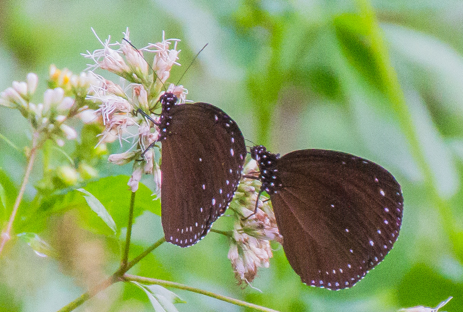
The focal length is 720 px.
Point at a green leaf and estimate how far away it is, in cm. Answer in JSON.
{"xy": [87, 218], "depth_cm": 24.2}
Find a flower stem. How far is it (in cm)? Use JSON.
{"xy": [129, 231], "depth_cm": 21.5}
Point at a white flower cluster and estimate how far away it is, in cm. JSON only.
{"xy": [132, 100], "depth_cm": 23.9}
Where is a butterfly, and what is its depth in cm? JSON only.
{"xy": [197, 166], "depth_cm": 24.4}
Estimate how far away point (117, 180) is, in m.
0.243
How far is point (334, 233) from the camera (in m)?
0.265
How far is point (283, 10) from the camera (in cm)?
33.8
